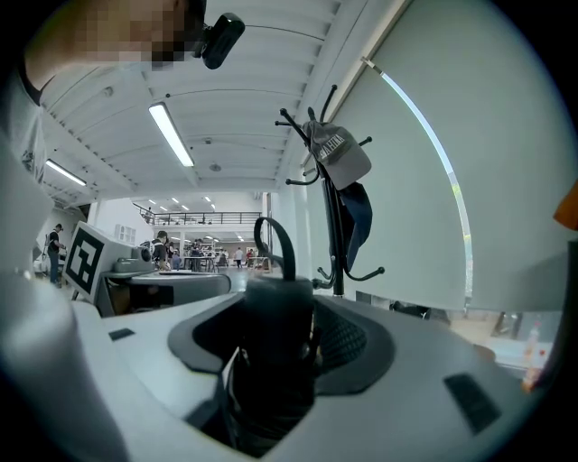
the point at <368, 186> depth value: 3.0 feet
the point at <210, 140> depth from viewpoint: 5.9 feet
the point at <293, 148> observed depth: 6.4 feet
